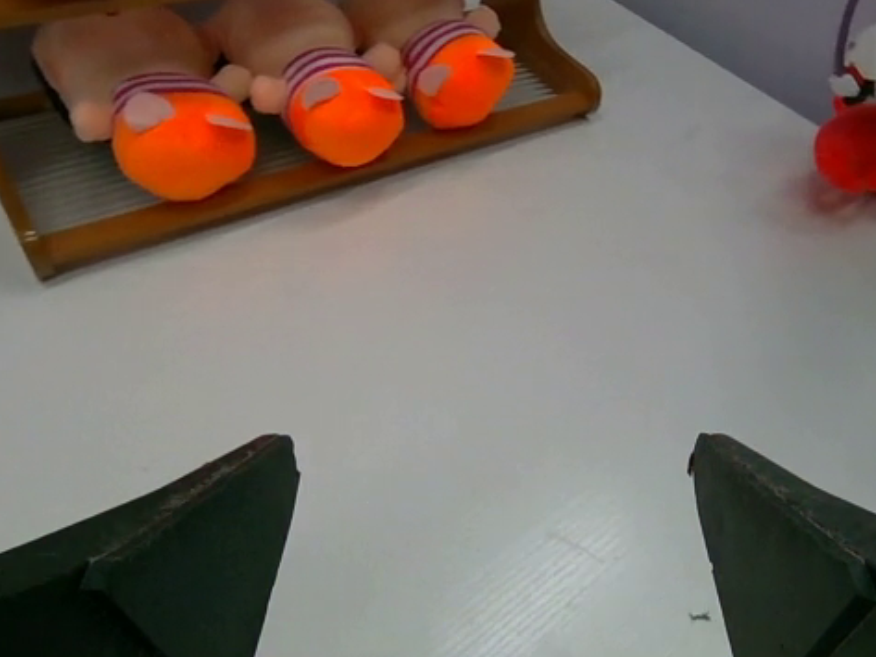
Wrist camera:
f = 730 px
To grab the orange-footed striped doll at (136, 86), do I steer left or right?
Left!

Forward gap along the approach axis between gripper tips and the orange-footed striped doll at (136, 86)?
Around 35.5cm forward.

